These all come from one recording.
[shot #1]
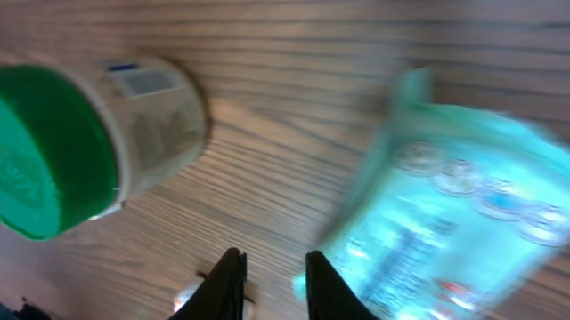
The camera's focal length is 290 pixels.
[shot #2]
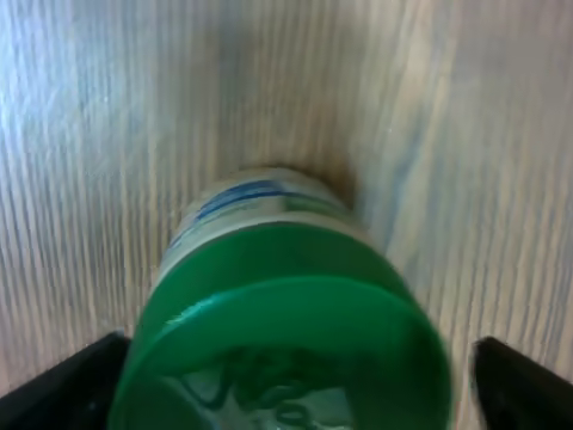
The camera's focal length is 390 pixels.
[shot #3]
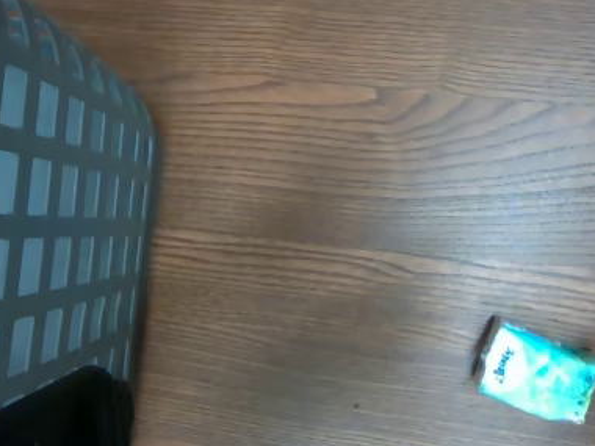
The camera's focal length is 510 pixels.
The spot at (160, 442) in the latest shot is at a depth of 0.410m.
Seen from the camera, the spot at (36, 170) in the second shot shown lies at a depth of 0.135m.
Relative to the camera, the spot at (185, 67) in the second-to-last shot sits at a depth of 0.129m.
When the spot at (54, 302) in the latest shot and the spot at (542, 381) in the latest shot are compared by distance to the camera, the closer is the spot at (54, 302) in the latest shot.
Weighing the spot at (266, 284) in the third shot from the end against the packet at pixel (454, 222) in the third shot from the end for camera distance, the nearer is the packet at pixel (454, 222) in the third shot from the end.
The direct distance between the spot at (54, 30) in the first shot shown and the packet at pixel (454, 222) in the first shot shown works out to 0.258m.
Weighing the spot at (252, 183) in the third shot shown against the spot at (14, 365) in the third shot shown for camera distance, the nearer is the spot at (14, 365) in the third shot shown.
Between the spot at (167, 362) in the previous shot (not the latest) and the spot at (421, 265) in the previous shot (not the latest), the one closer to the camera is the spot at (167, 362) in the previous shot (not the latest).
